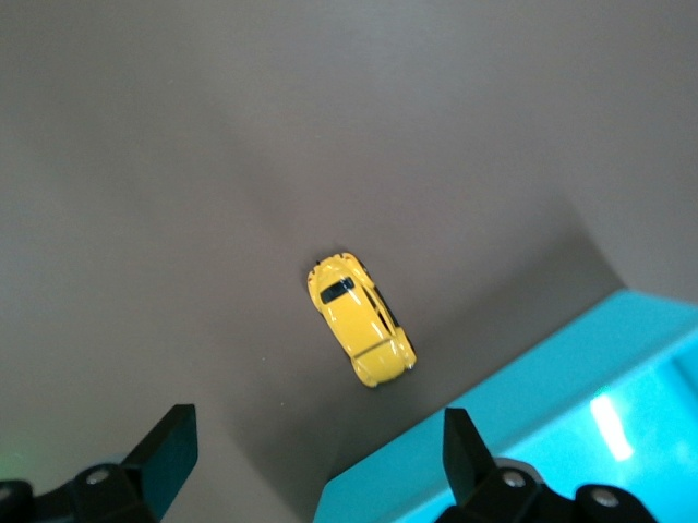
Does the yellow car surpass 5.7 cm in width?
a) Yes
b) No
b
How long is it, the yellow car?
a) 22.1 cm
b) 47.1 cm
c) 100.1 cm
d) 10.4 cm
d
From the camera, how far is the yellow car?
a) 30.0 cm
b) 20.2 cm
a
